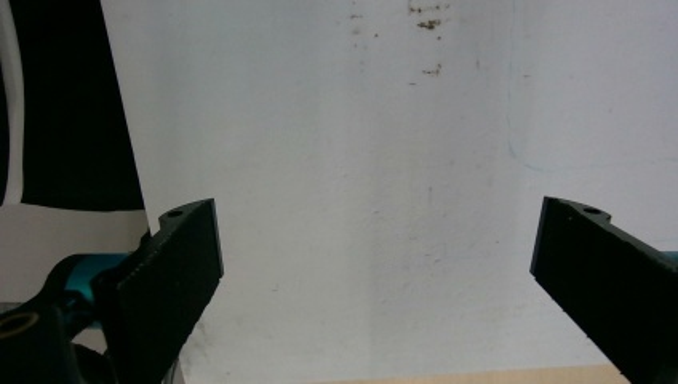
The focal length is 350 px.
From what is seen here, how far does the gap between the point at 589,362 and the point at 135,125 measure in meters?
0.460

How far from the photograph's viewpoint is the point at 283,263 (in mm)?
303

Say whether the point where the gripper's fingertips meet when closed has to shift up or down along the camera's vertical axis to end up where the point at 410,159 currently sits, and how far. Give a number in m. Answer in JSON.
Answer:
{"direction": "up", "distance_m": 0.032}

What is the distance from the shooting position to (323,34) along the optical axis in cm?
25.8

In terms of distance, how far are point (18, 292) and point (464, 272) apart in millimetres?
1303

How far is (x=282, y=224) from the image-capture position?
0.294 meters

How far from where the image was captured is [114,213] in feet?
3.184

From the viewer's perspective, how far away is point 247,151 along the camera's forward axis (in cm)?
27.9

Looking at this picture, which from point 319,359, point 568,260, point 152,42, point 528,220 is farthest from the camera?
point 319,359

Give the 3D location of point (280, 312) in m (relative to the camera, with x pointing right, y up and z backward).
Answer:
(-0.053, -0.110, -0.315)

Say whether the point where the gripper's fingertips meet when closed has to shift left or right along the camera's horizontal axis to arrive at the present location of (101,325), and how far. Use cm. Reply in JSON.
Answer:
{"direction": "left", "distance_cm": 5.1}

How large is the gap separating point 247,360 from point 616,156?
37.0cm

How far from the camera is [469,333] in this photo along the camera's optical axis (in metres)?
0.322

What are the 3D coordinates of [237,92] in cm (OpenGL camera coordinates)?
(-7.8, 7.7, -26.8)

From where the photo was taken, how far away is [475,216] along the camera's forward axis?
0.963ft

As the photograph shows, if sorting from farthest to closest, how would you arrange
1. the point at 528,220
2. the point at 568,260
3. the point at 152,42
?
the point at 528,220, the point at 152,42, the point at 568,260

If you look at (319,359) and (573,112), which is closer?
(573,112)

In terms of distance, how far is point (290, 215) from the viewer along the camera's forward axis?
0.957 ft

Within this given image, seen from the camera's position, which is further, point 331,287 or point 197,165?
point 331,287

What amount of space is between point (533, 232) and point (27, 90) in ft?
1.572

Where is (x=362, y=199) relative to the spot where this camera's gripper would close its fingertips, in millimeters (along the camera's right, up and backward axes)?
(11, 0, -176)

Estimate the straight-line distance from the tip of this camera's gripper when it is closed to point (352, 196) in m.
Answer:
0.176

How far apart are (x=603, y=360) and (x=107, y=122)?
1.765ft

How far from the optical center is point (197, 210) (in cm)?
8.8

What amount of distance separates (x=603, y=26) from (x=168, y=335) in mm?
335

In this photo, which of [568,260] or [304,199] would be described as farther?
[304,199]

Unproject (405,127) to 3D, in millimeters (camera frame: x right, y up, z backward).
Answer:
(53, 51, -274)
